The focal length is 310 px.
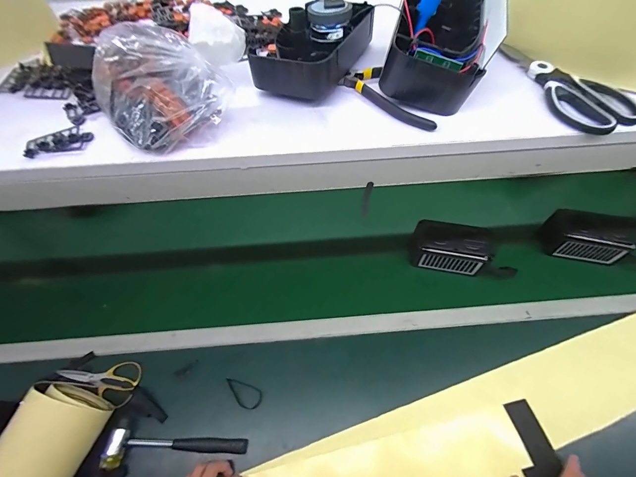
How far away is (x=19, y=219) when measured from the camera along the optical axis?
0.92 metres

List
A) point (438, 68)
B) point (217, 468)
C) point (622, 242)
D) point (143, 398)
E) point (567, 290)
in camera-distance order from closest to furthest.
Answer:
point (438, 68) → point (217, 468) → point (143, 398) → point (622, 242) → point (567, 290)

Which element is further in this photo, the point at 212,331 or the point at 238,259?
the point at 238,259

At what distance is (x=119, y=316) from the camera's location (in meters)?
0.93

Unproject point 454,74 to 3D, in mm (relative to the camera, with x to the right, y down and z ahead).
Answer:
(132, -158, 296)

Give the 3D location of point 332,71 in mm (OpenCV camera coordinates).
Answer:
(15, -174, 320)

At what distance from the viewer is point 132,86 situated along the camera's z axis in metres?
0.29

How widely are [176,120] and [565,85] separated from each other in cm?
41.5

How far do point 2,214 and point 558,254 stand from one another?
5.070ft

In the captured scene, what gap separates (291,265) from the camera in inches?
33.27

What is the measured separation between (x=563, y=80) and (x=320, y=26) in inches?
11.27

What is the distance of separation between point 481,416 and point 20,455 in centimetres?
83.9

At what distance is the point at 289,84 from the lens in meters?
0.32

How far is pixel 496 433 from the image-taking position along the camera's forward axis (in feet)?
1.91

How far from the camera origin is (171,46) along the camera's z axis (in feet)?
0.99

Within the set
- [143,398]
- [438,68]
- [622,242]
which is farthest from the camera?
[622,242]

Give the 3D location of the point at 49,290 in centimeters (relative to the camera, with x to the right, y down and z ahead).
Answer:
(-76.3, 14.7, 87.6)

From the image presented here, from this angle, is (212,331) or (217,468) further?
(212,331)

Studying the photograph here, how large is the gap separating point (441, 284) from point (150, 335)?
784mm

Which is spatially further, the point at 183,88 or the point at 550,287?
the point at 550,287

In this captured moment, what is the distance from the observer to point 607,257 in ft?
2.49

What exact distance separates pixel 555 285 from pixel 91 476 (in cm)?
111.7

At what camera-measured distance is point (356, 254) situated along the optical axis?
0.87 meters
